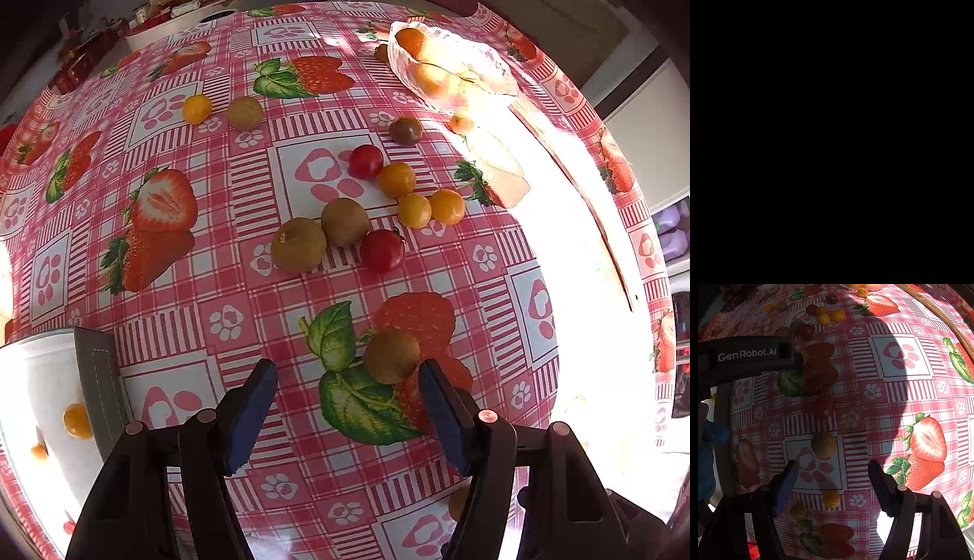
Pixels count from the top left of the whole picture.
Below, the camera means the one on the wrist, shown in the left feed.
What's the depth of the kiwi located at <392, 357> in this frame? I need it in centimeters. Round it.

11 cm

